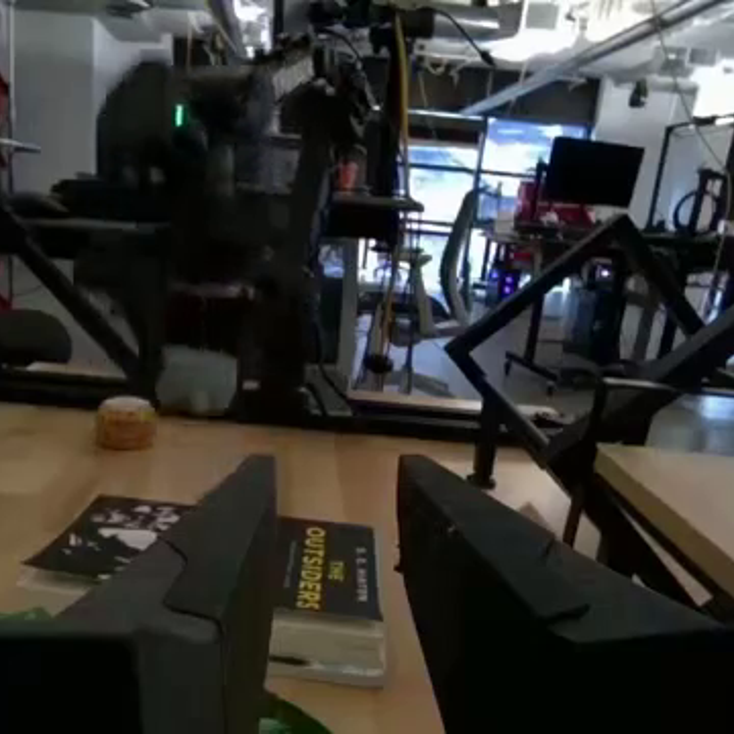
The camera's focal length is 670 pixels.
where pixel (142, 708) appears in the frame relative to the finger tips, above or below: Below.
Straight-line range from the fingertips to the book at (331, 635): 28.7 cm.
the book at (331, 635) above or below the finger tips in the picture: Below.
